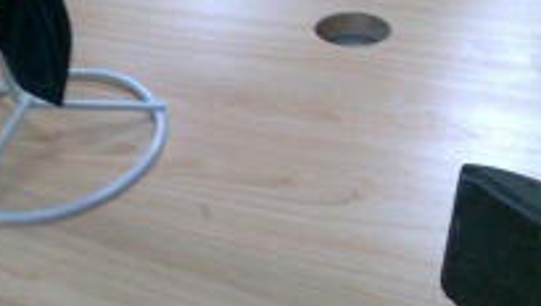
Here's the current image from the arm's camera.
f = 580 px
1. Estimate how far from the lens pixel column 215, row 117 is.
Maybe 0.326 m.
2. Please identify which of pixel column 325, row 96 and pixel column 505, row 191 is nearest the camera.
Pixel column 505, row 191 is closer.
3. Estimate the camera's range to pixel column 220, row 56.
I'd say 0.379 m.
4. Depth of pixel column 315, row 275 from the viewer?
0.242 m.
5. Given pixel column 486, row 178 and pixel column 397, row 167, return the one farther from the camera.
Pixel column 397, row 167 sits farther back.
